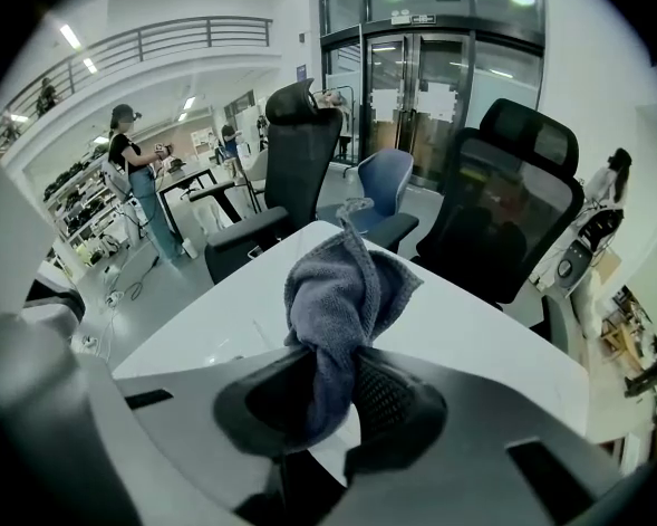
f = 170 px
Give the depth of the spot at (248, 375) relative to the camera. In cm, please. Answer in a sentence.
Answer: The z-distance from the camera to the spot at (248, 375) is 6.1cm.
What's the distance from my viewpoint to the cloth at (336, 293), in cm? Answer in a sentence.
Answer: Along the camera's viewing axis, the cloth at (336, 293) is 9.4cm out.
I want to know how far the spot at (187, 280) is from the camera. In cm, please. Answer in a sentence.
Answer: The distance from the camera to the spot at (187, 280) is 131.8cm.
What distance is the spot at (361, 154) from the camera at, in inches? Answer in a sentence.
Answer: The z-distance from the camera to the spot at (361, 154) is 110.5in.
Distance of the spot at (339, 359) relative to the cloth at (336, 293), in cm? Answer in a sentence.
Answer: As the crow flies, the cloth at (336, 293) to the spot at (339, 359) is 3.6cm.
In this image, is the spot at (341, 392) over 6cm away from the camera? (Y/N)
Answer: Y
